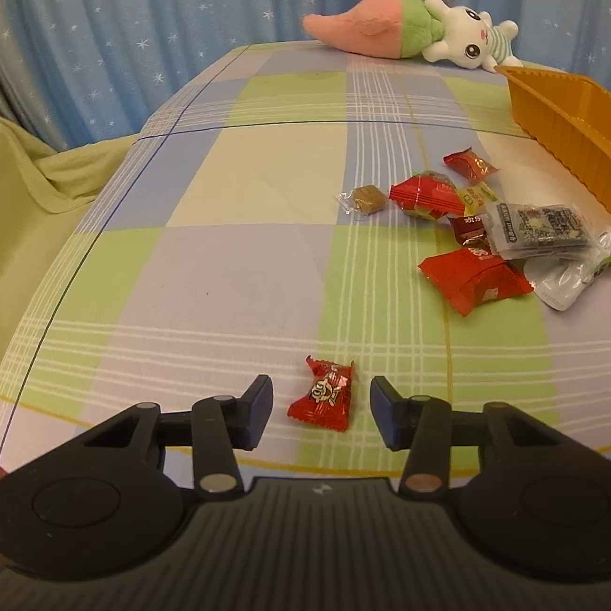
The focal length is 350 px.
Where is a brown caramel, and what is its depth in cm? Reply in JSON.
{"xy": [368, 200], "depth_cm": 25.7}
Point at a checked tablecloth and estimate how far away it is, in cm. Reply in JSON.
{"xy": [217, 281], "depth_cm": 23.9}
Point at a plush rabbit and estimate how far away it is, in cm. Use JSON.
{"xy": [466, 39], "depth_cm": 42.2}
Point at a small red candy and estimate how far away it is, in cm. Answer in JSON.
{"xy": [323, 394], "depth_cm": 17.1}
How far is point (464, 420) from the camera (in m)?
0.09
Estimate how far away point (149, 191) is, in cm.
31.2
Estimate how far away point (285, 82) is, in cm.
44.4
